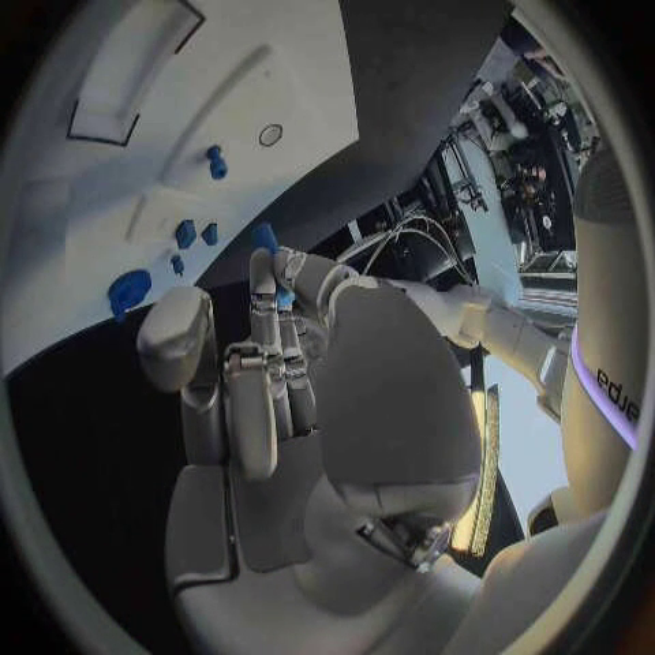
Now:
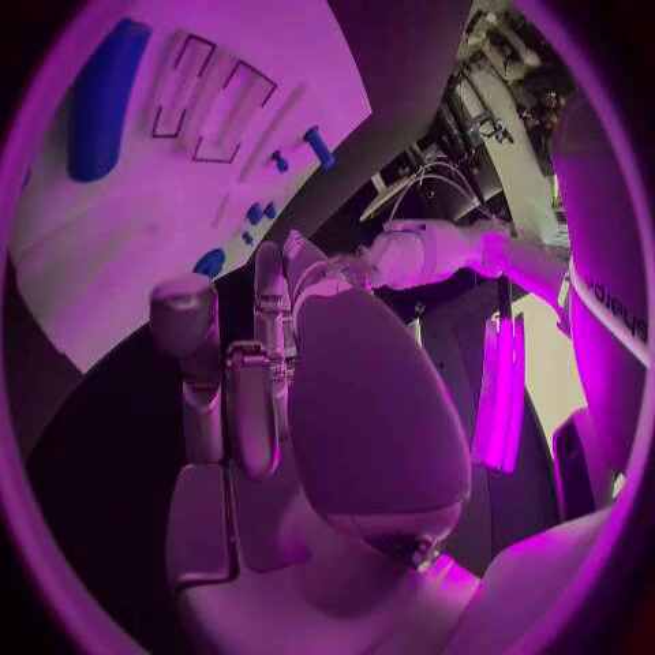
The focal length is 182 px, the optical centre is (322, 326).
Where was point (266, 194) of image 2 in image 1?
[204, 210]
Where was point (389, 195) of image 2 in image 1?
[365, 246]
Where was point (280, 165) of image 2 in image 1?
[214, 167]
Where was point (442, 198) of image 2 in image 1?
[419, 256]
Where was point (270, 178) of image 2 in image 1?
[209, 187]
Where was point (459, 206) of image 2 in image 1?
[436, 265]
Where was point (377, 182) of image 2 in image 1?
[354, 229]
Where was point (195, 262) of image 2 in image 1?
[109, 284]
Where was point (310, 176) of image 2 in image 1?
[272, 201]
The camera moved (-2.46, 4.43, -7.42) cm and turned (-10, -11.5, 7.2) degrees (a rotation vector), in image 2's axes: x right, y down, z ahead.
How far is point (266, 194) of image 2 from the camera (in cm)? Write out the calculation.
Same point in image 1: (204, 210)
Lens distortion: too large to triangulate
Depth ~ 23.8 cm
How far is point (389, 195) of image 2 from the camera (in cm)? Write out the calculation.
Same point in image 1: (365, 246)
Lens distortion: too large to triangulate
Depth ~ 130.8 cm
